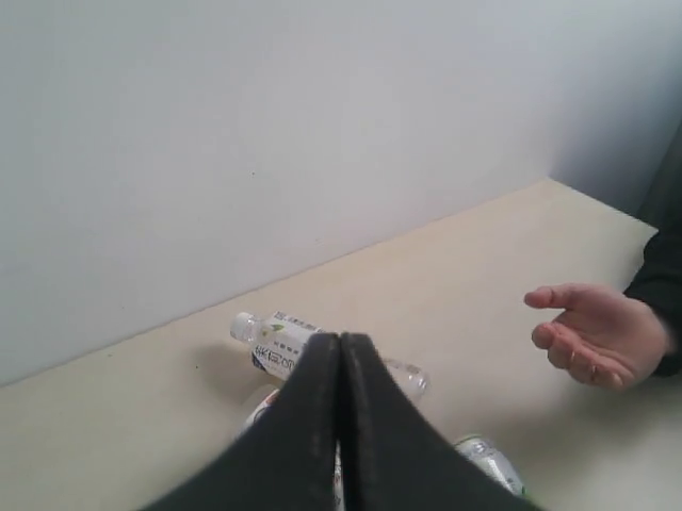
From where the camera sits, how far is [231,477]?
2.53 inches

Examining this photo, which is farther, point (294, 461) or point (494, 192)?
point (494, 192)

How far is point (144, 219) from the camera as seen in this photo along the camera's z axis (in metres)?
0.51

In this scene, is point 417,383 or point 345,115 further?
point 345,115

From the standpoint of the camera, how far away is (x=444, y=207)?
0.83 metres

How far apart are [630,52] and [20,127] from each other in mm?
953

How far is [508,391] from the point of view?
1.806 feet

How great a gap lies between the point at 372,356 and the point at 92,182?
42.8 centimetres

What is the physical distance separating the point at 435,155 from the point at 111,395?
0.50 m

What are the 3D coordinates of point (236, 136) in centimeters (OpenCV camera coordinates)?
(-10.3, -9.6, 52.9)

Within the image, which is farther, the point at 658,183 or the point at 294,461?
the point at 658,183

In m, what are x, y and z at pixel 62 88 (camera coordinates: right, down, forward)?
(-0.215, -0.111, 0.413)

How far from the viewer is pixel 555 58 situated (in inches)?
31.58

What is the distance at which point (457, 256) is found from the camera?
2.462 ft

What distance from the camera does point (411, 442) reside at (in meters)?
0.07

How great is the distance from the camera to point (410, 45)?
2.005 ft

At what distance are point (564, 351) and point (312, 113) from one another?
343 mm
